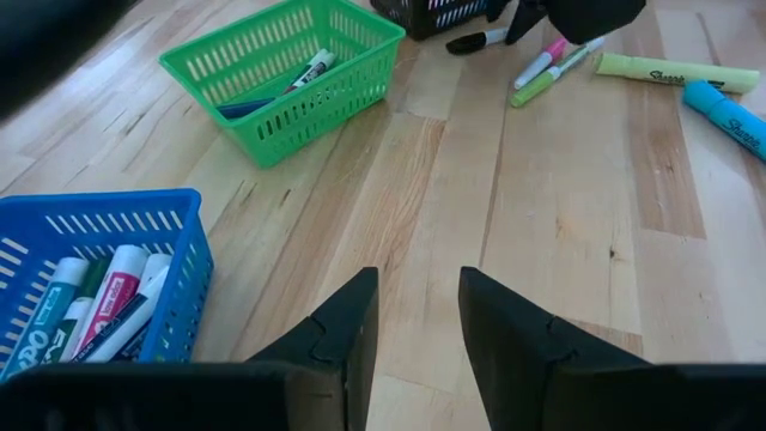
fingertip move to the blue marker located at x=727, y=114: right 9 inches, up 1 inch, forward 8 inches
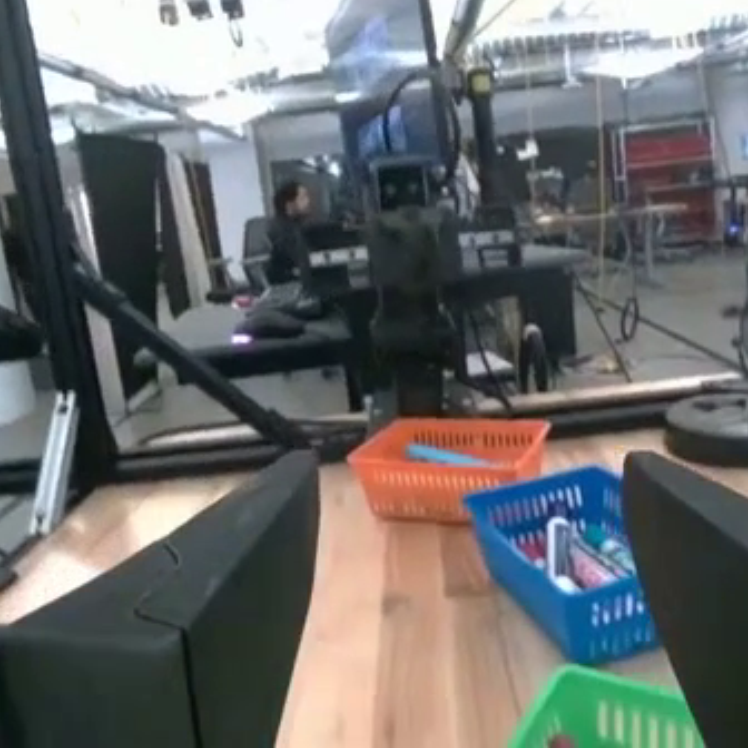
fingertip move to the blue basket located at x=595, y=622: right 4 inches, down 9 inches, forward 9 inches
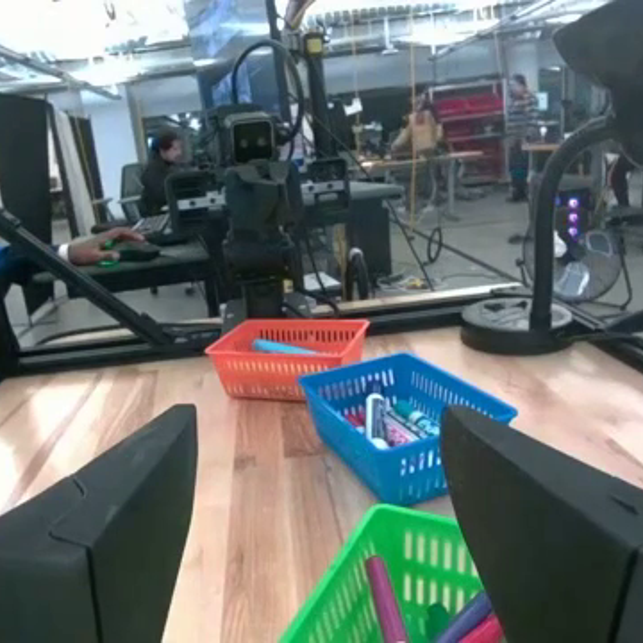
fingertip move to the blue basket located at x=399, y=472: right 3 inches, down 7 inches, forward 9 inches
